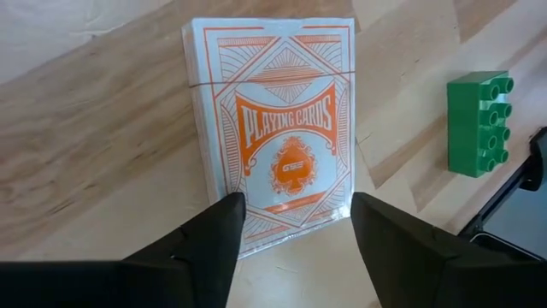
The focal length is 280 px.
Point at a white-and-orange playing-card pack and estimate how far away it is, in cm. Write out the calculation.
Position in the image: (270, 67)
Opposite edges: (268, 19), (269, 246)
Apparent size = √((269 - 268)² + (246 - 19)²) = 227 px
Physical size ≈ 7.9 cm
Distance from the camera = focal length · physical size / apparent size = 280 · 7.9 / 227 = 9.7 cm
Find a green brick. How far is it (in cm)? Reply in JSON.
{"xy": [479, 107], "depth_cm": 14.7}
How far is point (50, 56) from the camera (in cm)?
7.7
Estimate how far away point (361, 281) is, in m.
0.148
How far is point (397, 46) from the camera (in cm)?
12.2
